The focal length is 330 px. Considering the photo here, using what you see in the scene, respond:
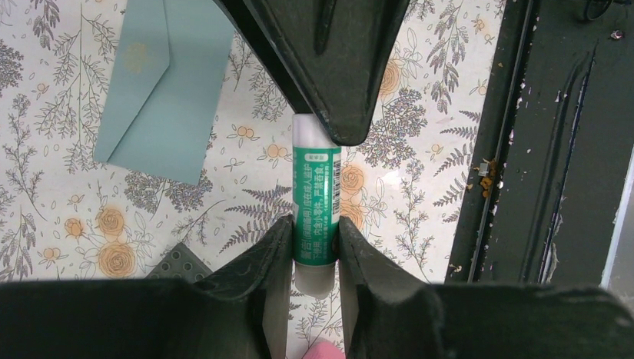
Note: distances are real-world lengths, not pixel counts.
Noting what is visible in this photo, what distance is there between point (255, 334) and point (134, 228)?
1.074 feet

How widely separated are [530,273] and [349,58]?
33.1 centimetres

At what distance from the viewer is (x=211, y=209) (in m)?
0.336

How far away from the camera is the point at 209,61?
330 millimetres

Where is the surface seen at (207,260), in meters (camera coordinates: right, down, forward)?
(-0.112, 0.083, 0.338)

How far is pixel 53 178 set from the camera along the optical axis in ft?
1.111

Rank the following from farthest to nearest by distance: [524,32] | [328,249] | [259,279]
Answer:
[524,32] → [328,249] → [259,279]

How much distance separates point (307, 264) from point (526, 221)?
0.955 feet

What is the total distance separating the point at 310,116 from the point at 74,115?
327mm

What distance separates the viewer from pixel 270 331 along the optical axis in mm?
80

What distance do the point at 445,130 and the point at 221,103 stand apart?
0.225 m

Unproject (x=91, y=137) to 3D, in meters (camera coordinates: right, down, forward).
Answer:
(-0.229, -0.042, 0.336)

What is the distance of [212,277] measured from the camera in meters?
0.080

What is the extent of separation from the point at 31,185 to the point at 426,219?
0.406m

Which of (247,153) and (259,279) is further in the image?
(247,153)

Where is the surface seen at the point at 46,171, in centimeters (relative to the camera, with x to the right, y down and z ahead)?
(-27.8, -0.9, 33.9)

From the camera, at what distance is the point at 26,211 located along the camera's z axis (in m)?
0.341

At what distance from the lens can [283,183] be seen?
1.093 feet

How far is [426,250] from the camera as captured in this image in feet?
1.090

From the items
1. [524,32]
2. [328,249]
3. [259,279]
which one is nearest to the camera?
[259,279]

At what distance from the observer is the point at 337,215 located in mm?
133

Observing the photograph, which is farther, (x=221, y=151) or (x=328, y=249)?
(x=221, y=151)

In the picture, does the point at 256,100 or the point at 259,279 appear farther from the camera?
the point at 256,100
